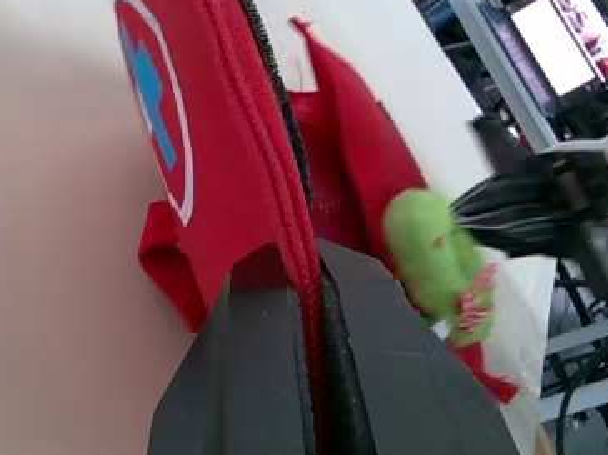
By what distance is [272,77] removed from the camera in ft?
0.286

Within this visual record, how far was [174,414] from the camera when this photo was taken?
0.064m

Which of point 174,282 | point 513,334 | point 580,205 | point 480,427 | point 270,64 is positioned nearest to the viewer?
point 480,427

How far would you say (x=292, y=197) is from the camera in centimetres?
7.9

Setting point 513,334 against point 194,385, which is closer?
point 194,385

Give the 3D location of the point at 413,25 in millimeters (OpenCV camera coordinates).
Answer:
(117, -217, 718)

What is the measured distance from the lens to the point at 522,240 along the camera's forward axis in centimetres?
33.1

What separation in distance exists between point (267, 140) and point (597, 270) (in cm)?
28.5

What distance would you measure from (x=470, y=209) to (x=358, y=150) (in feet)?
0.197

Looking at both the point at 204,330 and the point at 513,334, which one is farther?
the point at 513,334

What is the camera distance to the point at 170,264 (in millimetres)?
210

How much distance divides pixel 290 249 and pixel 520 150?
0.292 meters

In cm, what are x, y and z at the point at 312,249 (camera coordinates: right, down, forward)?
(0.1, 0.2, 7.9)

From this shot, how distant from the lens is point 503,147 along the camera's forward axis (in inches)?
13.76

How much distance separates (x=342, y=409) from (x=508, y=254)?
289 millimetres

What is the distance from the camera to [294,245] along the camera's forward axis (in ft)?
0.258

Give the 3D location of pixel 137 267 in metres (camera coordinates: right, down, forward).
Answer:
(-0.054, 0.013, 0.212)

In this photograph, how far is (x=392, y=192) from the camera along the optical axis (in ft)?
1.039

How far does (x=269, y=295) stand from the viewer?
7.4 centimetres

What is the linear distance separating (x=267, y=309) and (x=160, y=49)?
48 millimetres

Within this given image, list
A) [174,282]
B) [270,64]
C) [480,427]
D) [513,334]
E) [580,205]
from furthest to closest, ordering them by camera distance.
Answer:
[513,334]
[580,205]
[174,282]
[270,64]
[480,427]

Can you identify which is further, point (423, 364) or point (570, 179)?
point (570, 179)
